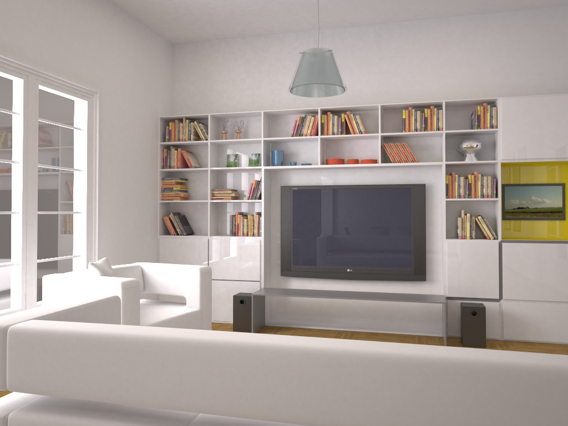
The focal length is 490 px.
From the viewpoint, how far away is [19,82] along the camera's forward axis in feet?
13.1

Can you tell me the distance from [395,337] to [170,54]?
440 centimetres

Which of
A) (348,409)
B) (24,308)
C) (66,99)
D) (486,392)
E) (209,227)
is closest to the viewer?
(486,392)

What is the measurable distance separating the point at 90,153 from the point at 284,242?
2.36 meters

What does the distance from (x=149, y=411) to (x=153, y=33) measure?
5.06 metres

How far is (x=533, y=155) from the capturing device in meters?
4.94

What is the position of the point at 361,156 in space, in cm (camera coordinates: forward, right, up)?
(569, 89, 54)

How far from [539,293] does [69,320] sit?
4.41m

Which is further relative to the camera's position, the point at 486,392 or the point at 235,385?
the point at 235,385

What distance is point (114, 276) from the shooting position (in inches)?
151

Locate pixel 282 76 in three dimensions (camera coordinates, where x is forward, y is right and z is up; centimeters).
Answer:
(604, -2, 155)

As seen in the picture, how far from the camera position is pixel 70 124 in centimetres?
458

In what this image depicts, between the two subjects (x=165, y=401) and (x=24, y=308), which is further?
(x=24, y=308)

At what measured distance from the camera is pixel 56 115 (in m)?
4.40

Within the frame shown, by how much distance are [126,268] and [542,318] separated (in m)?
4.02

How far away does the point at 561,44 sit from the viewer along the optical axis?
17.2ft

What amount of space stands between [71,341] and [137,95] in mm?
4203

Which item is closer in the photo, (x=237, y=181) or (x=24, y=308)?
(x=24, y=308)

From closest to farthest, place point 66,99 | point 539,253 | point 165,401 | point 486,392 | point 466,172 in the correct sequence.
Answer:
point 486,392
point 165,401
point 66,99
point 539,253
point 466,172

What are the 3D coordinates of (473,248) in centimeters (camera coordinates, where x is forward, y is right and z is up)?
(507, 195, -47)

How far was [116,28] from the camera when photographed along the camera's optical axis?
5.21m

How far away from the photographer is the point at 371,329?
540 cm

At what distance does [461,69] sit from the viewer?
550cm
